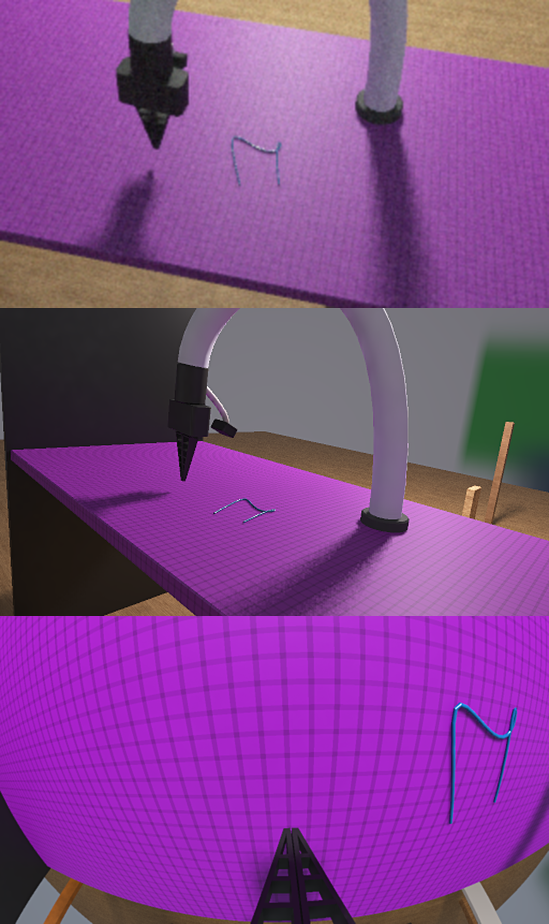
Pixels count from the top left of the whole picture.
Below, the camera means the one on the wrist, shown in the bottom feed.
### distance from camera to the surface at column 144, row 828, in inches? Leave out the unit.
6.8

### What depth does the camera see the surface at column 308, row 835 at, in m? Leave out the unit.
0.165

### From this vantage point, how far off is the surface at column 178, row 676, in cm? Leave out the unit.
11.2

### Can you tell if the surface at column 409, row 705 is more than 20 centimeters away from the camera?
No

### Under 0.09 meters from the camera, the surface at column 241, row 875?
No

